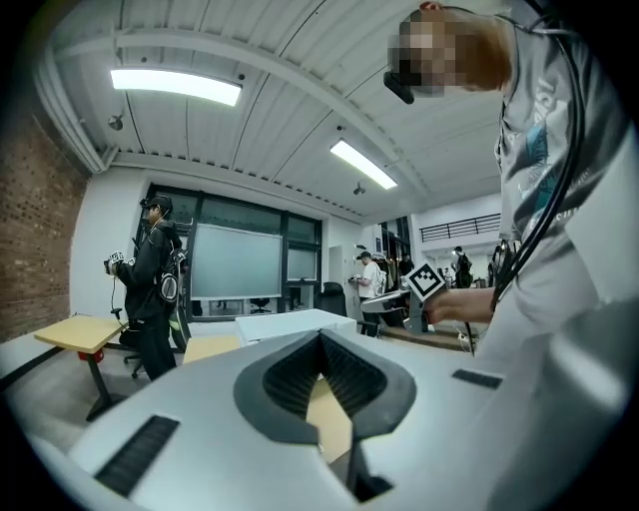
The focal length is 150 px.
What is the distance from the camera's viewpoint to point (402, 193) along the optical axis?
2859 mm

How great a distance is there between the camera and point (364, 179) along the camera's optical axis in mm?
2489

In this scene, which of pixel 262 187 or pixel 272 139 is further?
pixel 262 187

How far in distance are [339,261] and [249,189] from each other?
2196 mm

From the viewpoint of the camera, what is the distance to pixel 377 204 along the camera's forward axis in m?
3.436

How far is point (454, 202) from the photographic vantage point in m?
2.408

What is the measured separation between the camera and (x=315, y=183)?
2.651 metres

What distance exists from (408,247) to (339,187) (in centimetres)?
439.4

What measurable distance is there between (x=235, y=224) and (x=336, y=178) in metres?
2.055

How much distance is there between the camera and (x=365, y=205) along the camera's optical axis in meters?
3.523

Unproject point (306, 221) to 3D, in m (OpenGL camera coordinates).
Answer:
(-0.381, 0.845, -3.548)

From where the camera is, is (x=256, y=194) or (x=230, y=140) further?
(x=256, y=194)

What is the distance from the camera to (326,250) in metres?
3.442

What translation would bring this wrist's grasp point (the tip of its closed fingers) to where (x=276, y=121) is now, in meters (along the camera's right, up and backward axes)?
(-0.530, 1.594, -1.230)

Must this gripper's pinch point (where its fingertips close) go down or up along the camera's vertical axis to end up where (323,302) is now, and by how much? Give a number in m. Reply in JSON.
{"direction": "down", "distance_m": 0.486}

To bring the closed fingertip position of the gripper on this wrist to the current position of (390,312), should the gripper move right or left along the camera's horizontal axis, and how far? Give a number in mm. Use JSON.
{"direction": "right", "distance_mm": 154}

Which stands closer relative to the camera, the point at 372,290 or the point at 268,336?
the point at 268,336

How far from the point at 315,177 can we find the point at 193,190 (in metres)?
2.162

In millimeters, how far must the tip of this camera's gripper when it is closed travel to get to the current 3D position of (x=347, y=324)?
573

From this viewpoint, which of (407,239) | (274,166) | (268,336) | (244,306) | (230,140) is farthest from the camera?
(407,239)

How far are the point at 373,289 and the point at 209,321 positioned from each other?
2.882 metres

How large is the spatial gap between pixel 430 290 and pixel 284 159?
244.4 centimetres

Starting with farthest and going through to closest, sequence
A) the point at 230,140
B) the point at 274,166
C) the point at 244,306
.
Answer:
1. the point at 244,306
2. the point at 274,166
3. the point at 230,140

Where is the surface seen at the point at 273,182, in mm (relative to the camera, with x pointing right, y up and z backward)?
(-908, 1381, -2571)

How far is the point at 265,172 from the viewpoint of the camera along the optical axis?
7.450 ft

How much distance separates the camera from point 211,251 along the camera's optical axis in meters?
2.238

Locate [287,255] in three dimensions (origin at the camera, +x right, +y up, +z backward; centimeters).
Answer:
(-72.3, 2.5, -307.8)
